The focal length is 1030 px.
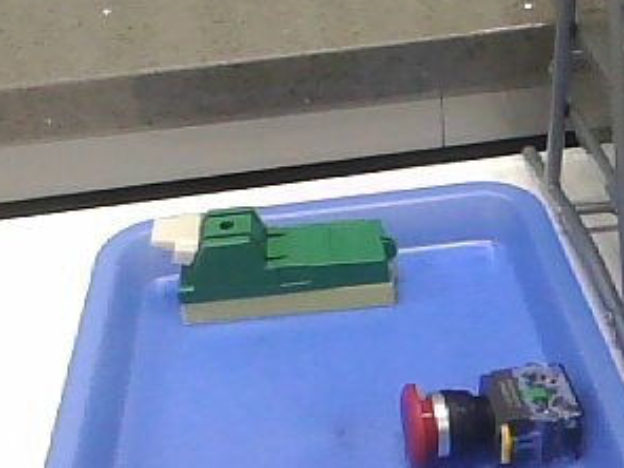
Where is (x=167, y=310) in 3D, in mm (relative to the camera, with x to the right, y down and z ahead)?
(-82, 43, 595)

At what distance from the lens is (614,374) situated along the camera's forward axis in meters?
0.477

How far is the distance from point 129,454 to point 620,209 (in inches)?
10.16

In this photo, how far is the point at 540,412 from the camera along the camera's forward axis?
0.462 metres

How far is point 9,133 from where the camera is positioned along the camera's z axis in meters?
0.669

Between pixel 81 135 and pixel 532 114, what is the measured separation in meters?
0.299

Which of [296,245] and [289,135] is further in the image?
[289,135]

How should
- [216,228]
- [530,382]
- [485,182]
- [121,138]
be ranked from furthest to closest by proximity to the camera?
[121,138] → [485,182] → [216,228] → [530,382]

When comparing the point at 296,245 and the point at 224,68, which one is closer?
the point at 296,245

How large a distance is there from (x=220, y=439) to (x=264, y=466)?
0.029 meters

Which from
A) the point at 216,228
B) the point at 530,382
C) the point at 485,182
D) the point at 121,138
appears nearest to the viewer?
the point at 530,382

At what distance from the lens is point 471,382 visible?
52.2 cm

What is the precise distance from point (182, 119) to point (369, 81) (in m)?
0.125

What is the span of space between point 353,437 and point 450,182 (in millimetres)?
227

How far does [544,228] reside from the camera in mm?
575

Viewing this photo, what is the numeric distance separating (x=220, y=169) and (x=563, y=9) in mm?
264

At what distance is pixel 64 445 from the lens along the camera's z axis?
481 mm

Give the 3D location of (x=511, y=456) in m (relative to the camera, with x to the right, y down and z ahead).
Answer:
(0.088, 0.097, 0.466)

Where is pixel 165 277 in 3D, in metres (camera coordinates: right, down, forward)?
(-0.086, 0.025, 0.614)

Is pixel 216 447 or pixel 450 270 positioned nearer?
pixel 216 447

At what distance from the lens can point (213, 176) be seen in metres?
0.701

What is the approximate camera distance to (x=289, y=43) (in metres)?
0.661

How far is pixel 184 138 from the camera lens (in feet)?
2.235
